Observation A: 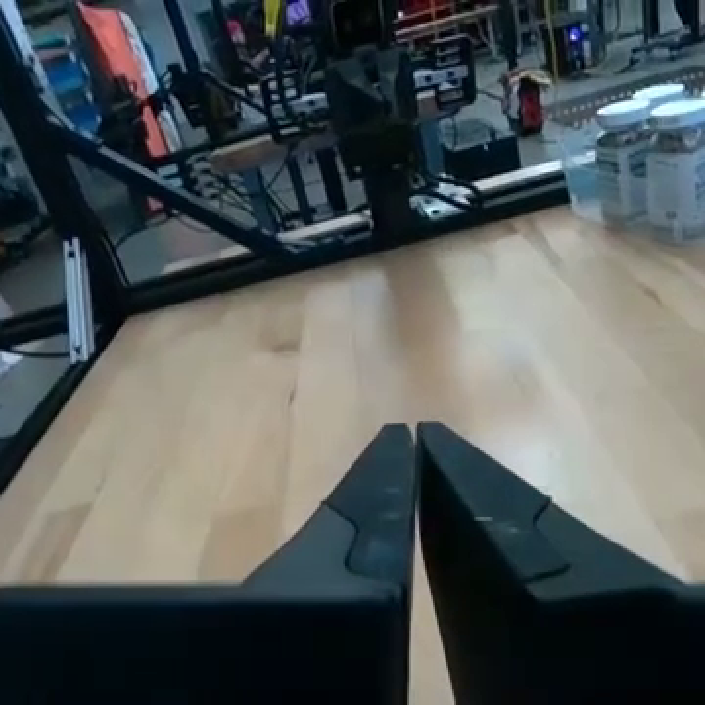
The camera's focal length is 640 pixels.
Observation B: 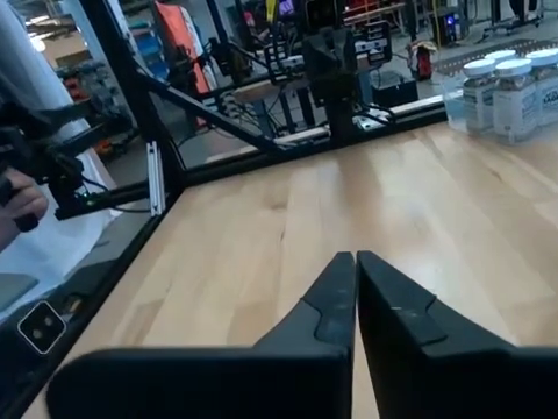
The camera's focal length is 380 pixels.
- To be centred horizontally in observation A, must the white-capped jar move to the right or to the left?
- left
